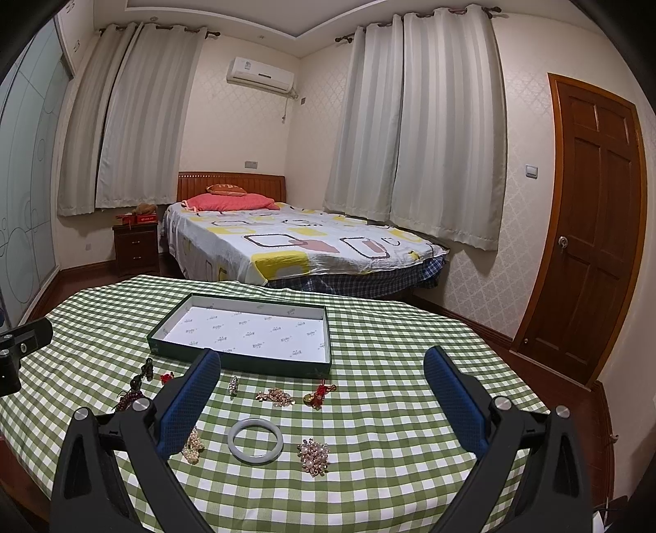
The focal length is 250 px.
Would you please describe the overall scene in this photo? A bedroom is seen from behind two dark gripper fingers with blue pads, over a surface covered by a green and white checked cloth. On the cloth are an open tray, a pale ring and several small ornaments. Behind it are a bed, long pale curtains, a wall-mounted air conditioner and a brown wooden door.
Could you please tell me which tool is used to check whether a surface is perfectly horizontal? A spirit level
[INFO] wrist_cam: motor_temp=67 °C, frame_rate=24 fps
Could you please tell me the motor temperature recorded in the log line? 67 °C
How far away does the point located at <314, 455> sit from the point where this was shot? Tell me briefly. Around 25.0 cm.
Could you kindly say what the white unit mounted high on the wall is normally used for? Cooling or heating the room
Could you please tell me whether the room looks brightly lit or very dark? Brightly lit
